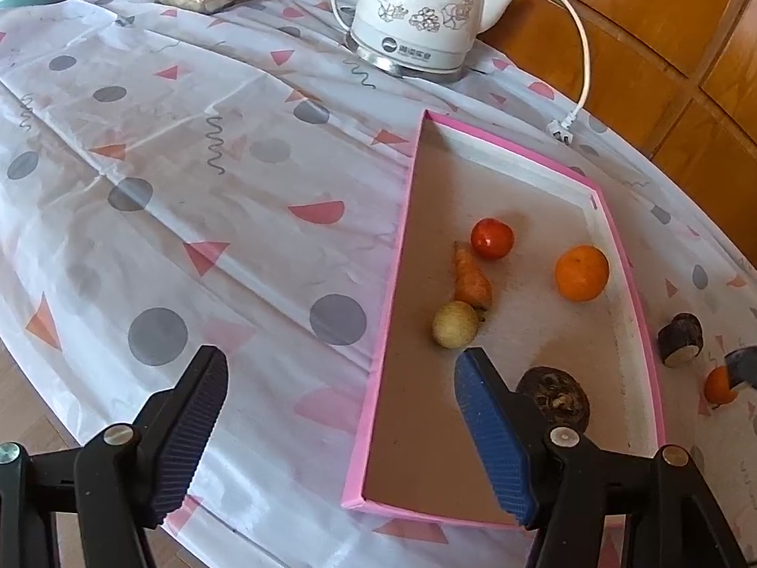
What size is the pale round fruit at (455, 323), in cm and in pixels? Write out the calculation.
Actual size ≈ 2.5 cm
Opposite edges: (444, 347), (466, 304)
Size in the image = √((466 - 444)² + (347 - 304)²) = 48 px
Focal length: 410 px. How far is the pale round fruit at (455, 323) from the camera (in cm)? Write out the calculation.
Distance from the camera = focal length · actual size / size in the image = 410 · 2.5 / 48 = 21.4 cm
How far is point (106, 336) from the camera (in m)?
0.178
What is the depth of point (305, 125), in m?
0.323
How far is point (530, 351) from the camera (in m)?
0.224
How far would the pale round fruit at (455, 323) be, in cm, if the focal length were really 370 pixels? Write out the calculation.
Distance from the camera = focal length · actual size / size in the image = 370 · 2.5 / 48 = 19.3 cm
